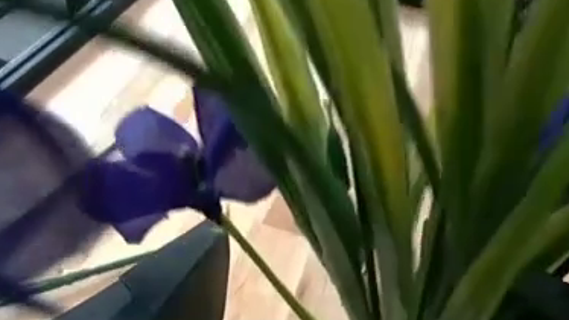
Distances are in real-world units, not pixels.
Operator: I want to know how far the spot at pixel (172, 96) is from the spot at pixel (166, 90).
Robot: The distance is about 0.011 metres.
Operator: I want to know how far the spot at pixel (238, 317) is from the spot at pixel (267, 206).
Robot: The distance is about 0.089 metres.
Operator: I want to know how far the spot at pixel (157, 276) is from the spot at pixel (235, 255).
Robot: The distance is about 0.257 metres.
Operator: Please report the distance between the lens and the spot at pixel (267, 206).
Robot: That's 0.359 metres.
Operator: Please verify whether the lens is less than 0.2 metres from the spot at pixel (166, 90). (yes/no)
Robot: No
Operator: Relative to the camera, is the spot at pixel (172, 96) nearer than the spot at pixel (238, 317)? (yes/no)
Robot: No
Operator: How far away does the spot at pixel (40, 316) sit from the point where this was shot?
Robot: Close to 0.286 metres.
